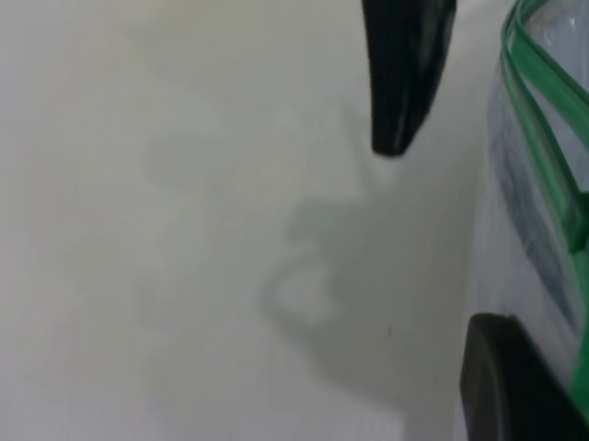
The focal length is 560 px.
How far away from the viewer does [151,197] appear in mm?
336

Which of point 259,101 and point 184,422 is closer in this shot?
point 184,422

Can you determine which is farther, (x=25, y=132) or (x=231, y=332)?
(x=25, y=132)

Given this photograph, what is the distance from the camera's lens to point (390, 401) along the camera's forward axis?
27.0cm

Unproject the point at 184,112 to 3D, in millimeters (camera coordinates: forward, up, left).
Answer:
(358, 73, 74)

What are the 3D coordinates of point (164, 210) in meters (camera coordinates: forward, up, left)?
(0.331, 0.010, 0.080)

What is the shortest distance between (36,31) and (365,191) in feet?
0.887

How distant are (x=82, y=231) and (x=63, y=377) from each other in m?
0.084

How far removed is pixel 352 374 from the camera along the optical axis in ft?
0.913

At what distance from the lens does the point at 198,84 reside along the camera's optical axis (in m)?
0.366

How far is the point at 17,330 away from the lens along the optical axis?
1.032 ft

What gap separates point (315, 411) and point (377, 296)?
65 mm

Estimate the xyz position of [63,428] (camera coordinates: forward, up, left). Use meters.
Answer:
(0.290, -0.103, 0.121)

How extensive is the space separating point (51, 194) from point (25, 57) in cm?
11.8

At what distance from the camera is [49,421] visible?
29.2 cm

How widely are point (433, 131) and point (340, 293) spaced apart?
110mm

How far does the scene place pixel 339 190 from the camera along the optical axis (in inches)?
12.62

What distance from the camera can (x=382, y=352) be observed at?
0.280 meters

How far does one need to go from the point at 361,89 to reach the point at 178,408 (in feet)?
0.692

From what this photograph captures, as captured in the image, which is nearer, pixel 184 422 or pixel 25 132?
pixel 184 422

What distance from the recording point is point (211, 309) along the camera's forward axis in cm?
30.3
